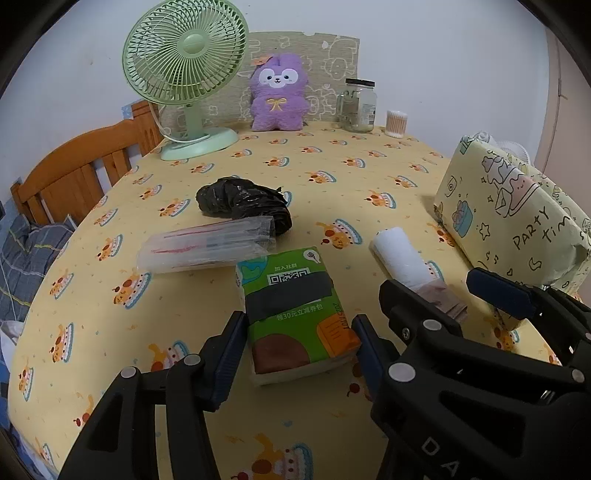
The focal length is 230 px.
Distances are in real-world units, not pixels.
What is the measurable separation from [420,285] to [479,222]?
0.09 meters

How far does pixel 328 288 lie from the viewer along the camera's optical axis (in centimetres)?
11.3

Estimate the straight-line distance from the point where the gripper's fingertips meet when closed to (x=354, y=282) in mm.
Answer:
49

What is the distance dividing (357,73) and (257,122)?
324 millimetres

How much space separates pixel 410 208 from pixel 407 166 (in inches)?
5.92

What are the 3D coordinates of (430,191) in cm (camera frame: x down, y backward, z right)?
(-9.1, -26.4, 18.1)

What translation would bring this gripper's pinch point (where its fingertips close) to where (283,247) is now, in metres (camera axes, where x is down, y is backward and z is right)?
(-0.043, -0.049, -0.011)

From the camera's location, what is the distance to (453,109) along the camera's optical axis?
51.6 cm

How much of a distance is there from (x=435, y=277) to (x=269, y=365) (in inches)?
5.52

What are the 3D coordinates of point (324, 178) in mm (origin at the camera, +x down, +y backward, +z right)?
(-100, -272, 33)

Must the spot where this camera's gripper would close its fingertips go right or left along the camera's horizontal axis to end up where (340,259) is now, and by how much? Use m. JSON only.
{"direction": "right", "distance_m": 0.032}

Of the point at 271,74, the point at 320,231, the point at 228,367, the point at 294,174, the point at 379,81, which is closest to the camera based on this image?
the point at 228,367

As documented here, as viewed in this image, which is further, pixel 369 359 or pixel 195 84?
pixel 195 84

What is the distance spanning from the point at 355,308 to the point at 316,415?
0.231 ft

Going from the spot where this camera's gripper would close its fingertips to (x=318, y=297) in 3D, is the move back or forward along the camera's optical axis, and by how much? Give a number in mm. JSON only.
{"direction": "back", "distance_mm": 22}

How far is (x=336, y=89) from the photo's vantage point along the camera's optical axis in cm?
49.2

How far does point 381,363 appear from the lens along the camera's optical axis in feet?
0.23

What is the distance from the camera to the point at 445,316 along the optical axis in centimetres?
7.4

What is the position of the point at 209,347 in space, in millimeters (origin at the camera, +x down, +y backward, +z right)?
(36, -83, -36)

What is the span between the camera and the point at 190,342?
0.390ft

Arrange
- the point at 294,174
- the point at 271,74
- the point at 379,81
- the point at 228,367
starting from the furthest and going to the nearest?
the point at 379,81, the point at 271,74, the point at 294,174, the point at 228,367

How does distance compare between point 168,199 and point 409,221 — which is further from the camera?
point 168,199

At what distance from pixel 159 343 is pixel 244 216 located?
0.11 m

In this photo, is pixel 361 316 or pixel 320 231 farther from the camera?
pixel 320 231

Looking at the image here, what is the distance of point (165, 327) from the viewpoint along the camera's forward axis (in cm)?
12.4

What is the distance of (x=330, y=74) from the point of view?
459 millimetres

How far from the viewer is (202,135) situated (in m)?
0.39
